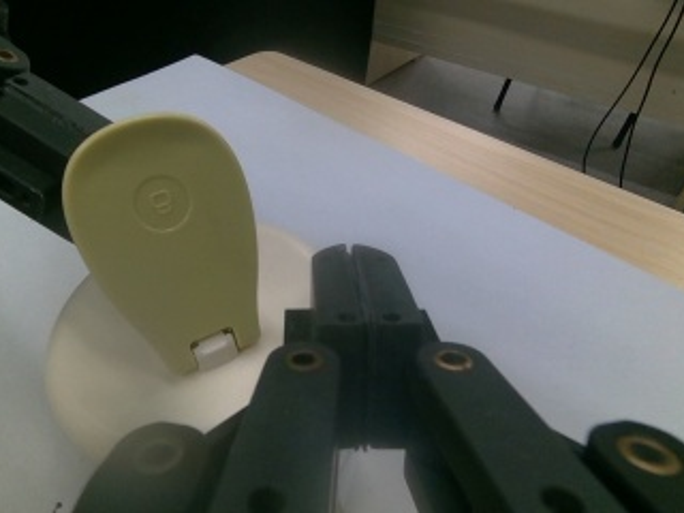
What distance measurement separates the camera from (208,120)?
0.41m

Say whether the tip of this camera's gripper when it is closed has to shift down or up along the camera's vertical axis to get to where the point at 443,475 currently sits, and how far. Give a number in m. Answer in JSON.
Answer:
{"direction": "down", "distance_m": 0.022}

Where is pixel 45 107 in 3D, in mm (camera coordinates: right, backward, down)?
(-64, -95, -32)

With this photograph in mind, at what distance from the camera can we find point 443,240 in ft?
0.99

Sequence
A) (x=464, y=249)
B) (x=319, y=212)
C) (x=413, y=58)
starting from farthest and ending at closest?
(x=413, y=58) → (x=319, y=212) → (x=464, y=249)

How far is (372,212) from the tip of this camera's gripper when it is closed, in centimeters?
21.3

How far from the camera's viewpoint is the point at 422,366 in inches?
2.64

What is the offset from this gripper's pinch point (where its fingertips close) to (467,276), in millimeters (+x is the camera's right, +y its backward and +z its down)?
(73, -167, 3)

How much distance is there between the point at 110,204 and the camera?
0.295ft

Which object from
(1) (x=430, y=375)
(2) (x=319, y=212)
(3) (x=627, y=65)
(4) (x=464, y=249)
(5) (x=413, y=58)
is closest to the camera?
(1) (x=430, y=375)

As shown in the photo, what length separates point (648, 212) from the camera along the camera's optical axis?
0.35 m

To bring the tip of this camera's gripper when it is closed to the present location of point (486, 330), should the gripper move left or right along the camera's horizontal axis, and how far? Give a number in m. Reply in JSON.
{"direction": "right", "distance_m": 0.076}

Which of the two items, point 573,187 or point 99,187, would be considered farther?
point 573,187

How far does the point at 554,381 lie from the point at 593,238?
145mm

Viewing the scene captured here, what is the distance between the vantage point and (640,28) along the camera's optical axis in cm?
115.9

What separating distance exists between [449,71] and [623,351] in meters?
2.08

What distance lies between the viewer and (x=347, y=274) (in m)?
0.10

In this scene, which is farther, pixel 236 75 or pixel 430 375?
pixel 236 75

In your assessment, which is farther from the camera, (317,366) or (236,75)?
(236,75)

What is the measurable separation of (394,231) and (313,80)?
0.29 metres

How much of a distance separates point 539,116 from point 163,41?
4.883ft

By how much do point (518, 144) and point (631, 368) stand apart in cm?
157.9

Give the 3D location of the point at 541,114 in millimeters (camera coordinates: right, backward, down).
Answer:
(755, -1823, -541)

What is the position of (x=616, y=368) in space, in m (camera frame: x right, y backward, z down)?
(0.134, -0.237, 0.055)

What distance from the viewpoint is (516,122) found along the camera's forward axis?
5.863 feet

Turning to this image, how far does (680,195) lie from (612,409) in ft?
4.74

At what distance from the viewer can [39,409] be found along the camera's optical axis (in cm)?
21.5
